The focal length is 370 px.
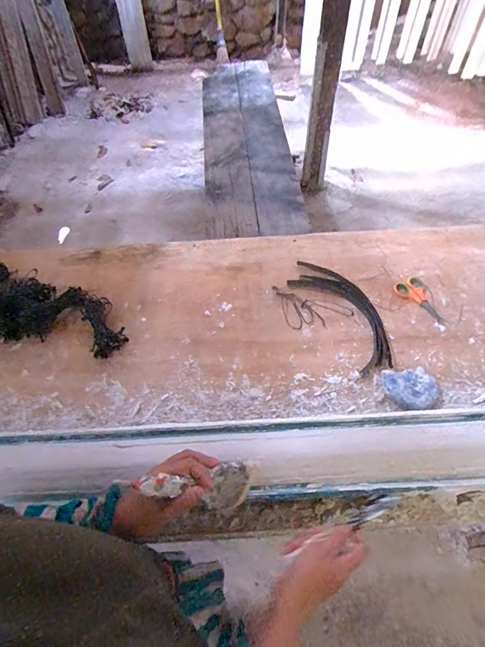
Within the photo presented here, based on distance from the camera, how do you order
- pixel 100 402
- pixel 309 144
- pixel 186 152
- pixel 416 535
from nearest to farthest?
pixel 100 402
pixel 416 535
pixel 309 144
pixel 186 152

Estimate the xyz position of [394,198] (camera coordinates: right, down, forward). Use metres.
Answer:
(0.884, -0.727, 2.171)

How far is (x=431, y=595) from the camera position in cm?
110.7

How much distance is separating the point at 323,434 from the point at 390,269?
1.421ft

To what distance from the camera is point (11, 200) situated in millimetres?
2380

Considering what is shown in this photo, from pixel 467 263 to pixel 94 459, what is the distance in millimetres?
813

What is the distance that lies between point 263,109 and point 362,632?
6.763 ft

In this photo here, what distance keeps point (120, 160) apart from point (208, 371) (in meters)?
2.435

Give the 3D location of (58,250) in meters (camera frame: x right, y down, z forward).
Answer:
(-0.434, -0.172, 0.881)

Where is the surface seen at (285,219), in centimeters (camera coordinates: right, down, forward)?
(14.8, -35.8, 129.0)

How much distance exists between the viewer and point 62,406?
638mm

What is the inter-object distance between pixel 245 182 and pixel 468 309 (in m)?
0.997

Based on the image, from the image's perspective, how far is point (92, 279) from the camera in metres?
0.816

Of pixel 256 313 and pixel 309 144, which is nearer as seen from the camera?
pixel 256 313

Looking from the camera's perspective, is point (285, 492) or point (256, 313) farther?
point (256, 313)

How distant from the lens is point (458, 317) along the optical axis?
2.395 ft

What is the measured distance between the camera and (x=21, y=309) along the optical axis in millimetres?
744

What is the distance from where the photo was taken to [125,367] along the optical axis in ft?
2.234

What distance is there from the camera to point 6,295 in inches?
29.40

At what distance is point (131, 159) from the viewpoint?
101.63 inches

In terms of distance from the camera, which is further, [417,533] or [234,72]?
[234,72]

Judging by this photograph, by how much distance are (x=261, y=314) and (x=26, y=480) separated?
1.532 feet

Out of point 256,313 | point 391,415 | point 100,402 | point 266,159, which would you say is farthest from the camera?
point 266,159
